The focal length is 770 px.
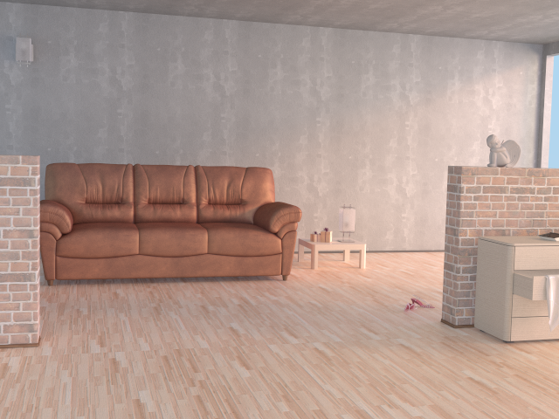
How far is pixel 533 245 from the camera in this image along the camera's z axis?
4583 millimetres

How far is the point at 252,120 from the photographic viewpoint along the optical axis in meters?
8.29

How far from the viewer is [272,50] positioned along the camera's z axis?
27.2 ft

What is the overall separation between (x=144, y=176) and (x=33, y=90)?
5.28 feet

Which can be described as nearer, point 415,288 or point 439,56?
point 415,288

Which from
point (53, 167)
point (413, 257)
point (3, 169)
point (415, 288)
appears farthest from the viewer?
point (413, 257)

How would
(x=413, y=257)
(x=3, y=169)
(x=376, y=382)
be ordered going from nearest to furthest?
(x=376, y=382)
(x=3, y=169)
(x=413, y=257)

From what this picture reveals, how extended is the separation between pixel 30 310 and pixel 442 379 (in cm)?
227

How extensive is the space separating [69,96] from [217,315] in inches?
140

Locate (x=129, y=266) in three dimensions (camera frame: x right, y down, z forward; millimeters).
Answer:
(-1213, 465, 6369)

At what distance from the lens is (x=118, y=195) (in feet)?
22.9

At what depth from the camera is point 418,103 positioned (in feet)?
28.6

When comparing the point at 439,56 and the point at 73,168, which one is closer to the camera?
the point at 73,168

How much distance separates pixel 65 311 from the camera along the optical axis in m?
5.33

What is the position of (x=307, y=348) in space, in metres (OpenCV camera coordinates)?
(0.16, 0.80, 4.43)

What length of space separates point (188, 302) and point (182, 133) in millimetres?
2850

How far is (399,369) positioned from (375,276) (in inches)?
120

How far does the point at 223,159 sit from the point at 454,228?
372 cm

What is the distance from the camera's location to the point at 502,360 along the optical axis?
4224 millimetres

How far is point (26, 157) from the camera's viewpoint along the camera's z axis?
169 inches

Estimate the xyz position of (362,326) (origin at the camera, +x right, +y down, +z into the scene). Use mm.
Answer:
(538, 760, 5023)

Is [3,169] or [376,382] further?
[3,169]

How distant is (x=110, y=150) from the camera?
313 inches
